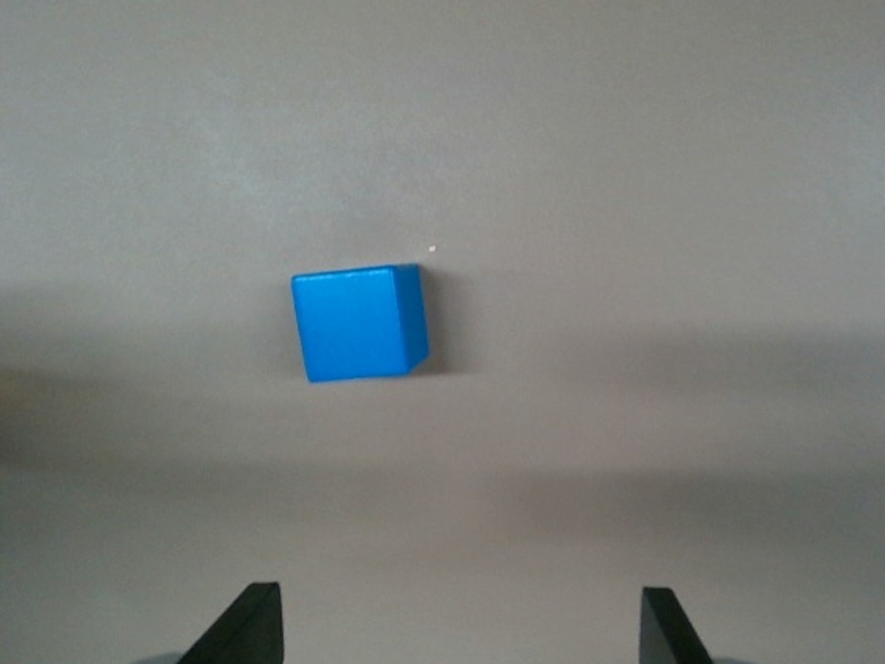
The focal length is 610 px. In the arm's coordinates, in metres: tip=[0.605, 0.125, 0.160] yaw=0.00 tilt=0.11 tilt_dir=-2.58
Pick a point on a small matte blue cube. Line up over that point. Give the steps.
Small matte blue cube: pixel (362, 321)
Spot straight below the gripper: (513, 435)
Error right in the picture: about -0.063 m
Error up in the picture: about 0.067 m
Picture right, in the arm's axes = (cos(yaw), sin(yaw)) = (cos(0.00), sin(0.00)) = (1.000, 0.000)
Picture up, in the arm's axes = (-sin(yaw), cos(yaw)) = (0.000, 1.000)
Move = error right * picture right + error up * picture up = -0.063 * (1.000, 0.000) + 0.067 * (0.000, 1.000) = (-0.063, 0.067) m
New position = tip + move = (0.605, 0.125) + (-0.063, 0.067) = (0.542, 0.192) m
Distance to move = sqrt((-0.063)^2 + 0.067^2) = 0.092 m
Lined up before the move (within 0.02 m)? 0.092 >= 0.02, so no
